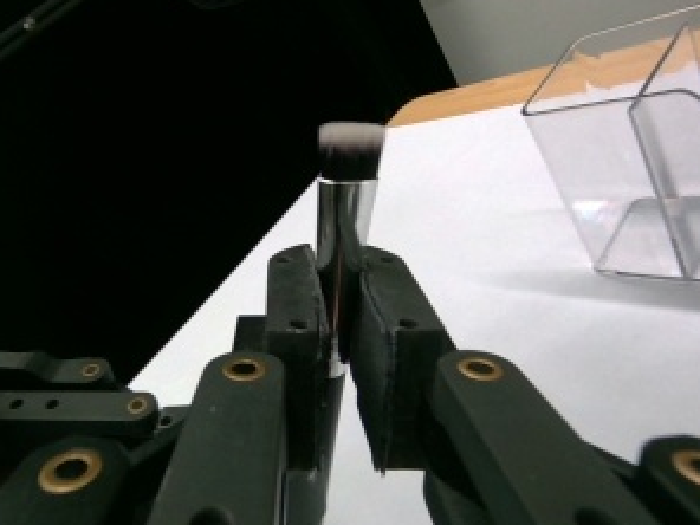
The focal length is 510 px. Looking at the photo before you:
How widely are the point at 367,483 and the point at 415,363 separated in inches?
7.87

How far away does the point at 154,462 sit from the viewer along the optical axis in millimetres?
61

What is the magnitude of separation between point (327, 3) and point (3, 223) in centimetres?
98.9

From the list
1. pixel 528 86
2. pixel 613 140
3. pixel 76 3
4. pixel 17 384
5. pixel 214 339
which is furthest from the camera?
pixel 76 3

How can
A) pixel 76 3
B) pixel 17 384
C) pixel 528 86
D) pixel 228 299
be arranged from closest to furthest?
pixel 17 384 < pixel 228 299 < pixel 528 86 < pixel 76 3

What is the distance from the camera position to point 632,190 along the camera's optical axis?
0.227 metres

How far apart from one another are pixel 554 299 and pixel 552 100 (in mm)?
102

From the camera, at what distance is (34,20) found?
100.5 cm

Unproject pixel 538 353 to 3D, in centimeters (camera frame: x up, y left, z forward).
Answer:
(-4.4, -9.1, 26.3)

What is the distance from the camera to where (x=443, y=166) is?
1.473 ft

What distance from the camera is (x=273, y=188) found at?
1.436 meters

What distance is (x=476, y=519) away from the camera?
0.067 metres

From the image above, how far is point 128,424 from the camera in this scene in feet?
0.412

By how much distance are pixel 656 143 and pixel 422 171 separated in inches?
10.37

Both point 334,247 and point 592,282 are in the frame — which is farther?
point 592,282

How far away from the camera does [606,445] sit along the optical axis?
0.706ft

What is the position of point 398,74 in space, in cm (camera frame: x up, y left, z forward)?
(54.1, -13.5, 149.6)

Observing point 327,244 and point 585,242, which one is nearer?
point 327,244

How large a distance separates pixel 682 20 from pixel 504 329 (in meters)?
0.156

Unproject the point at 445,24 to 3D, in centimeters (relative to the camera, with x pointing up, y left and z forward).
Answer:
(72.0, -28.5, 158.8)

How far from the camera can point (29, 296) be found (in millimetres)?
1042

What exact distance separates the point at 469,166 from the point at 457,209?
2.13 inches

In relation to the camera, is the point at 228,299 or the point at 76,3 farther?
the point at 76,3
